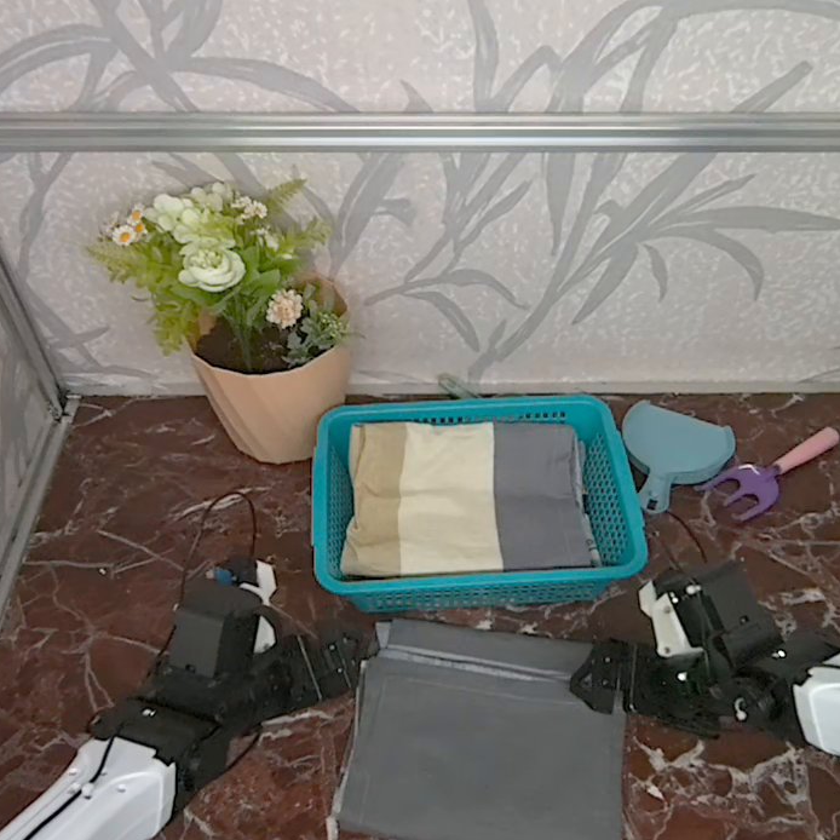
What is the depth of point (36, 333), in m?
1.186
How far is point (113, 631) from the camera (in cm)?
99.9
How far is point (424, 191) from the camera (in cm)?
104.7
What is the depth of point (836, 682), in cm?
61.5
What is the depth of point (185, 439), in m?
1.191
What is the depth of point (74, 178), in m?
1.024
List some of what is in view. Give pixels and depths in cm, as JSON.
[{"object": "pink handled brush", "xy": [824, 439], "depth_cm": 116.6}]
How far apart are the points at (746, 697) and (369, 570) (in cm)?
43.9
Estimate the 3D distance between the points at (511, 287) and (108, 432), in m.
0.571
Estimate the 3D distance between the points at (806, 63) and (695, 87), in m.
0.115
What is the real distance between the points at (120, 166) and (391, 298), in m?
0.358
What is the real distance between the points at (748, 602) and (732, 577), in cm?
2.3
